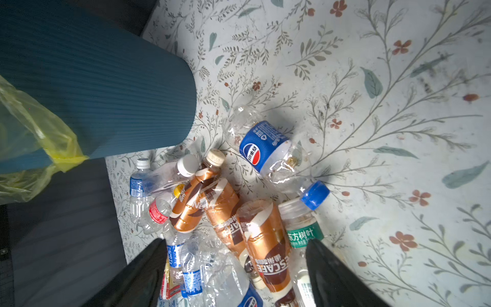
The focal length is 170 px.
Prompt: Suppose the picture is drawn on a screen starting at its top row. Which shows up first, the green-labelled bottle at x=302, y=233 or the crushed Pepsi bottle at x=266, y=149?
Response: the crushed Pepsi bottle

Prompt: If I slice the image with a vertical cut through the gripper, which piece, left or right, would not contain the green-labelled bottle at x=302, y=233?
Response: left

